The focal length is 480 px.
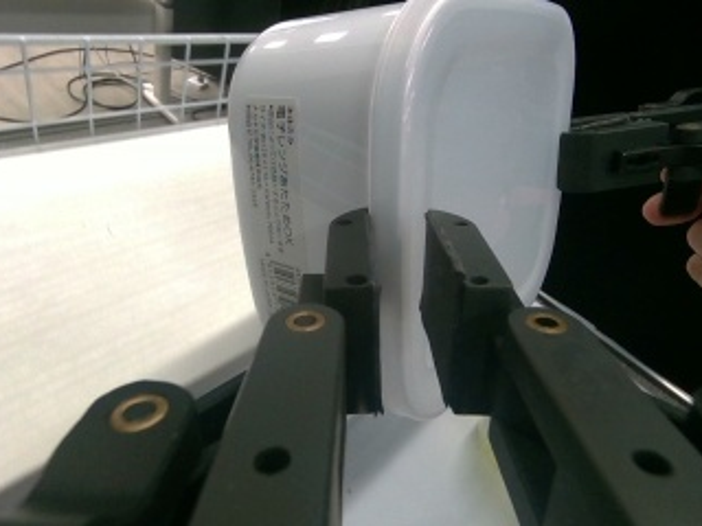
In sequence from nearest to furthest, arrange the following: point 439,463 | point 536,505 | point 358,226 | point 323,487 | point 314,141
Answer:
point 323,487, point 536,505, point 358,226, point 314,141, point 439,463

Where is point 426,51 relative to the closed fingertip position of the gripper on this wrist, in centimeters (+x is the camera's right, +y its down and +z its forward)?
(0.5, -5.4, 0.5)

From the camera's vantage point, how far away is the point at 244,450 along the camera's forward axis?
0.053 m

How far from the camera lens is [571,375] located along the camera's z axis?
0.212 ft

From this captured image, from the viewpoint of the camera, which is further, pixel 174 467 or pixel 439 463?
pixel 439 463

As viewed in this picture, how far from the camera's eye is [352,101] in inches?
5.21

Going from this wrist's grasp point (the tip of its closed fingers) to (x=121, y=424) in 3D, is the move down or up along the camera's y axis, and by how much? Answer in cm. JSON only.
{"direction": "down", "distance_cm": 1.8}

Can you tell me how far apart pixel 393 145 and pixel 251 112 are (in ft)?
0.242

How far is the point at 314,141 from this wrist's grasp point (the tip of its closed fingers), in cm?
6.1

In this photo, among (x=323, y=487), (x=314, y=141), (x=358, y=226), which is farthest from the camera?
(x=314, y=141)

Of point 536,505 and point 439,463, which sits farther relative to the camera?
point 439,463

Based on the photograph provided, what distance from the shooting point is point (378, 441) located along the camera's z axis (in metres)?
0.394

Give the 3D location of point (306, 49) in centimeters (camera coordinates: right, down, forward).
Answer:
(-1.4, -6.9, 15.3)

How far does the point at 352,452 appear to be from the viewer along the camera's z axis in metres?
0.380

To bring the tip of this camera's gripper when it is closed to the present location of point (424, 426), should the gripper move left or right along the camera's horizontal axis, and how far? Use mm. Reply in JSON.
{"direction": "right", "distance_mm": 52}

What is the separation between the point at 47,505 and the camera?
49mm

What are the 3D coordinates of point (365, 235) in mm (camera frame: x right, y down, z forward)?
(3, -6, 104)

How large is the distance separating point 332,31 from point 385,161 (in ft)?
0.187

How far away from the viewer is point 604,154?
189mm

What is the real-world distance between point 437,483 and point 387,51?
35.7cm

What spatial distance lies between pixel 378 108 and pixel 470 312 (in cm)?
6.0

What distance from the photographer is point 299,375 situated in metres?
0.064

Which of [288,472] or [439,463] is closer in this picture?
[288,472]

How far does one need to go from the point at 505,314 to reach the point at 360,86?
78mm

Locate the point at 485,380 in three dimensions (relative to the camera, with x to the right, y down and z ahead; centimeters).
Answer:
(2.5, 2.2, 8.8)

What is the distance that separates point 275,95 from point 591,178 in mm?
130

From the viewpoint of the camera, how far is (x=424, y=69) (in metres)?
0.117
